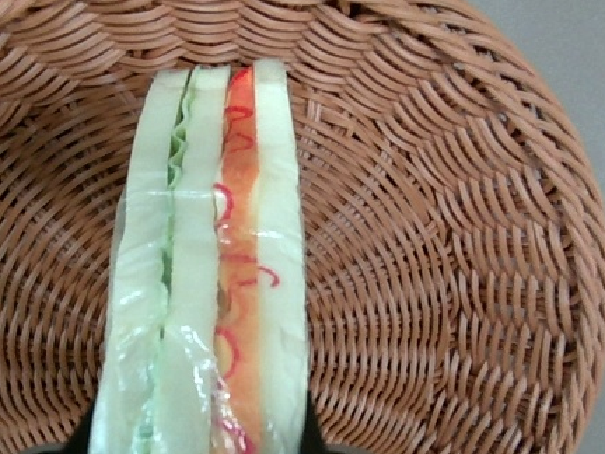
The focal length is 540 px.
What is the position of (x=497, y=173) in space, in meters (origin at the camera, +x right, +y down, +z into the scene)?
(0.069, -0.019, 0.203)

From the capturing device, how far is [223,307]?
134 millimetres

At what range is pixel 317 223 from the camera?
0.733 feet

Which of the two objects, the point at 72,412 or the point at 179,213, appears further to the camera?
the point at 72,412

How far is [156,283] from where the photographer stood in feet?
0.44

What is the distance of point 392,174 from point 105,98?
0.12 meters

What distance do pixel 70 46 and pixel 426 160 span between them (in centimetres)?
13.6

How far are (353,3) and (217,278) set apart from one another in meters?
0.09

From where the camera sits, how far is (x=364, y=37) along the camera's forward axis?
0.18 metres

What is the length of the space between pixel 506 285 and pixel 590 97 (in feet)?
0.29

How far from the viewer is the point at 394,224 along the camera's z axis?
0.23 metres

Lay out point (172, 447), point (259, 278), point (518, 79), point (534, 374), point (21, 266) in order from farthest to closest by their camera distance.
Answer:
point (534, 374), point (21, 266), point (518, 79), point (259, 278), point (172, 447)

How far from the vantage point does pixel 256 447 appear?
0.12 meters

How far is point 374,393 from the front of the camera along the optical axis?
24.8cm

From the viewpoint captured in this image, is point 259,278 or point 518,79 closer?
point 259,278

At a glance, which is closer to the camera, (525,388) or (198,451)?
(198,451)

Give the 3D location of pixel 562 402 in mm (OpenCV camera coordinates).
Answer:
(99, 68, 217)

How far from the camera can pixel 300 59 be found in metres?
0.20

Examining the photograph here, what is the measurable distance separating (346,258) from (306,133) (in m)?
0.06

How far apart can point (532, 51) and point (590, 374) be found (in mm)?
130

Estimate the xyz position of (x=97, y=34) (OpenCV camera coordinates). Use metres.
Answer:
(-0.065, -0.061, 0.168)

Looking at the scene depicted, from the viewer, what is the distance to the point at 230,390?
125 mm

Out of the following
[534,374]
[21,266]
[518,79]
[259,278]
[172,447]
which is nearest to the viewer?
[172,447]
